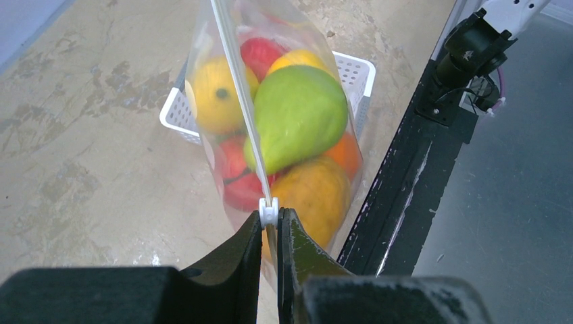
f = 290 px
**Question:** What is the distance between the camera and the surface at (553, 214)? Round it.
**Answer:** 49 cm

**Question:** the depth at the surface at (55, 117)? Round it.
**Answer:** 52 cm

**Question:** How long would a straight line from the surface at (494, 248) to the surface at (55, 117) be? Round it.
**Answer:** 79 cm

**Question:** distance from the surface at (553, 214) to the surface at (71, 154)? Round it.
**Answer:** 84 cm

